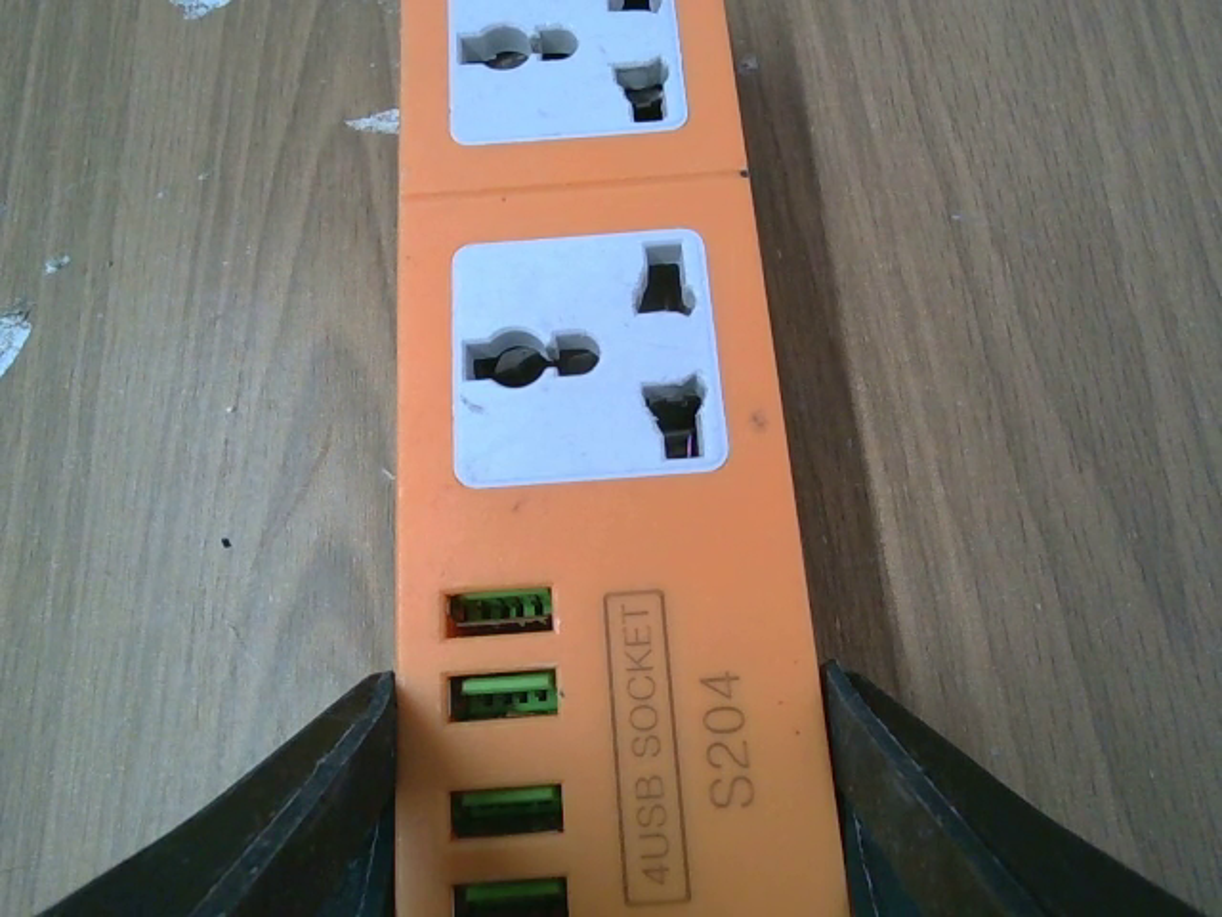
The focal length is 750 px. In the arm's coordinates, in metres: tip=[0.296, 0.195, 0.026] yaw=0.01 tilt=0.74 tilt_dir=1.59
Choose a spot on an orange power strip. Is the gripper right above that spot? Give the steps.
Orange power strip: at (613, 753)
Going straight down, the gripper lands at: (617, 718)
Error right in the image ≈ 0.000 m
Error up in the image ≈ -0.003 m
Image right, in the arm's axes = (cos(yaw), sin(yaw)) = (cos(0.01), sin(0.01)) = (1.000, 0.010)
Image up, in the arm's axes = (-sin(yaw), cos(yaw)) = (-0.010, 1.000)
Move = error right × image right + error up × image up = 0.000 × (1.000, 0.010) + (-0.003) × (-0.010, 1.000) = (0.000, -0.003) m
Goal = tip + move = (0.296, 0.195) + (0.000, -0.003) = (0.296, 0.192) m
Distance to move = √(0.000² + (-0.003)²) = 0.003 m
Lined up (within 0.02 m)? 0.003 < 0.02, so yes
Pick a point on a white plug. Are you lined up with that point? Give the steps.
White plug: at (587, 377)
Going straight down, the gripper lands at: (617, 718)
Error right in the image ≈ -0.003 m
Error up in the image ≈ 0.041 m
Image right, in the arm's axes = (cos(yaw), sin(yaw)) = (cos(0.01), sin(0.01)) = (1.000, 0.010)
Image up, in the arm's axes = (-sin(yaw), cos(yaw)) = (-0.010, 1.000)
Move = error right × image right + error up × image up = -0.003 × (1.000, 0.010) + 0.041 × (-0.010, 1.000) = (-0.003, 0.041) m
Goal = tip + move = (0.296, 0.195) + (-0.003, 0.041) = (0.293, 0.236) m
Distance to move = √((-0.003)² + 0.041²) = 0.041 m
Lined up (within 0.02 m)? 0.041 ≥ 0.02, so no
